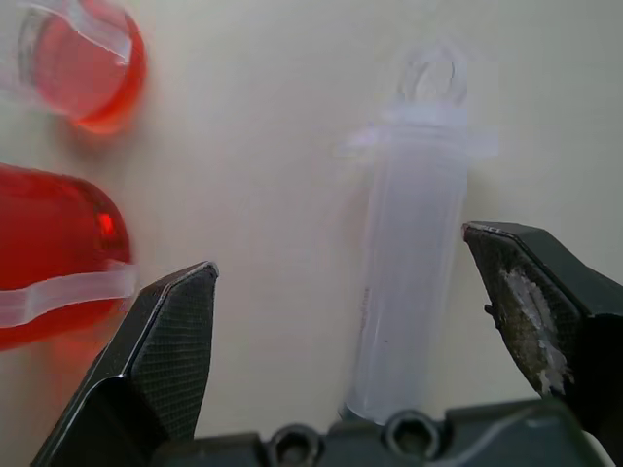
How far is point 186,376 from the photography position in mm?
75

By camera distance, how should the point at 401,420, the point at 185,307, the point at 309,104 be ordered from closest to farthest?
the point at 401,420 → the point at 185,307 → the point at 309,104

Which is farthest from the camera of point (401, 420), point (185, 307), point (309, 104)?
point (309, 104)

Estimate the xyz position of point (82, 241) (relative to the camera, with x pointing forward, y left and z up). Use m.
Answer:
(0.177, 0.103, -0.004)

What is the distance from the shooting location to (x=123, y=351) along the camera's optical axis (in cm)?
6.3

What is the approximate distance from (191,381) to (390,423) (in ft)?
0.134

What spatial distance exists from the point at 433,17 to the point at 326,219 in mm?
90

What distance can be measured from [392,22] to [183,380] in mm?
153

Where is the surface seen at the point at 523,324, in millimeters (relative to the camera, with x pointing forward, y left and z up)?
(75, -42, -18)

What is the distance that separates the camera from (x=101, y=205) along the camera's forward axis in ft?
0.644

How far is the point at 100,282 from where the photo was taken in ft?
0.604

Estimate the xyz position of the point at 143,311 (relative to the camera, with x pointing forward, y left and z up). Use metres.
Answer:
(0.072, 0.030, -0.015)

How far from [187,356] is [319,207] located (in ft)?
0.321

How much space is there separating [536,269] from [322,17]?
5.79 inches

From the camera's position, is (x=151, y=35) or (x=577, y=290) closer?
(x=577, y=290)

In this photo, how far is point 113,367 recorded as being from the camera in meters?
0.060

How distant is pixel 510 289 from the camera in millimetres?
79

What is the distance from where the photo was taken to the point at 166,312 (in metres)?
0.073

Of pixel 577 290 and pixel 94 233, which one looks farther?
pixel 94 233

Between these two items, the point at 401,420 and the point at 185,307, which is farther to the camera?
the point at 185,307

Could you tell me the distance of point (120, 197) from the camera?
0.199 meters

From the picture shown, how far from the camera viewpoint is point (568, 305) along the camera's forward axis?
0.061 metres

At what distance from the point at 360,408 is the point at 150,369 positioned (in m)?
0.104
